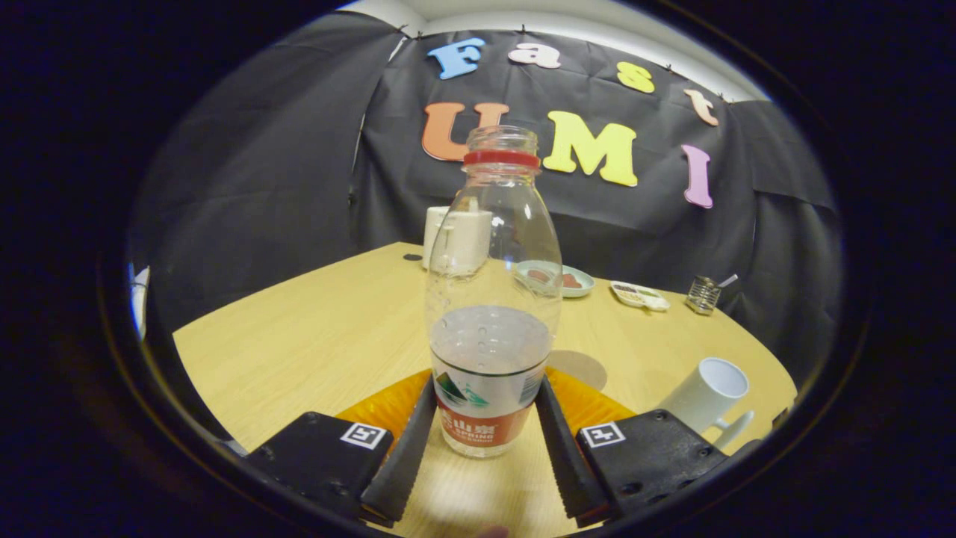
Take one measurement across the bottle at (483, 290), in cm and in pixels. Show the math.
Actual size: about 5.7 cm
Opposite edges: (426, 283), (561, 300)
Size in pixels = sqrt((561 - 426)^2 + (300 - 283)^2) = 136 px
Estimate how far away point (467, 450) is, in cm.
12.8
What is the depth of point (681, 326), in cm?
39.4
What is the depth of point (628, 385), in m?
0.24
